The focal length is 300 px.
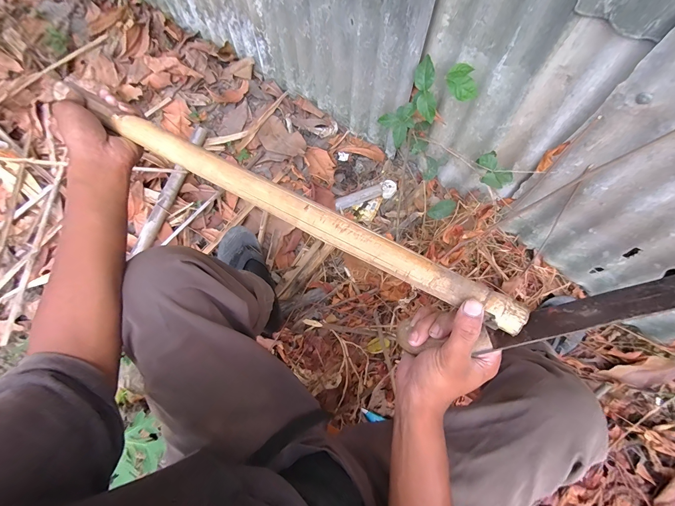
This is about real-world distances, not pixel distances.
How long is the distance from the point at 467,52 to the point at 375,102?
0.882 ft

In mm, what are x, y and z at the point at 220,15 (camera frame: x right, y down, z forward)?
(-405, -824, 1045)

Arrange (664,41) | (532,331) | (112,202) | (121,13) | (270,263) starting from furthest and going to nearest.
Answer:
(121,13) → (270,263) → (664,41) → (112,202) → (532,331)

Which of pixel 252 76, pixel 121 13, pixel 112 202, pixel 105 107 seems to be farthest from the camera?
pixel 121 13

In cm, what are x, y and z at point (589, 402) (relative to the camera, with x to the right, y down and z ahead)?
(28.6, 17.0, 34.2)

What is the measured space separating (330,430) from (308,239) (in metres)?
0.50

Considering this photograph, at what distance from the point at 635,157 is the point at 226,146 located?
1033mm

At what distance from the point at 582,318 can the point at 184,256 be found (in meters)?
0.42

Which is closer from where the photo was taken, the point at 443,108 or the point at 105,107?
the point at 105,107

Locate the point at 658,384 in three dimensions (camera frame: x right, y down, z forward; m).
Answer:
(0.726, 0.298, 0.680)

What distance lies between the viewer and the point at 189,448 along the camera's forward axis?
0.38 meters

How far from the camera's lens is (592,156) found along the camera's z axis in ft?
1.90

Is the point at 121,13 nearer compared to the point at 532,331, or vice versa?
the point at 532,331

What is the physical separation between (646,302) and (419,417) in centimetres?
21.0

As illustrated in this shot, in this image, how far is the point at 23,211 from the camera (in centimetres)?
91.6

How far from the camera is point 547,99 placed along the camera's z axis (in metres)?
0.59

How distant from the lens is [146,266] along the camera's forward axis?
0.35m

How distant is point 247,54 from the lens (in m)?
1.11

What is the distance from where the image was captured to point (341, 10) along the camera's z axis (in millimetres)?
702

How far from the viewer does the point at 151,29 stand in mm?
1195

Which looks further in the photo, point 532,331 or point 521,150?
point 521,150

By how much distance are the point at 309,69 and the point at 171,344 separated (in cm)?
90.2

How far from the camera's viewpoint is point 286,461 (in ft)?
1.32
